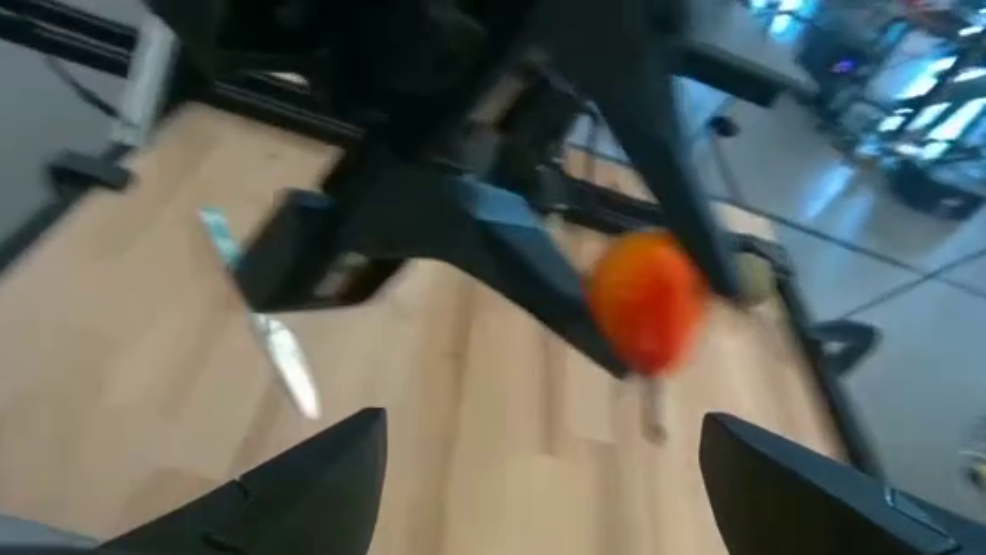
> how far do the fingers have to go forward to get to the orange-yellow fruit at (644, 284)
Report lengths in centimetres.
3.3
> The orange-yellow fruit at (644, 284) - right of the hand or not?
yes
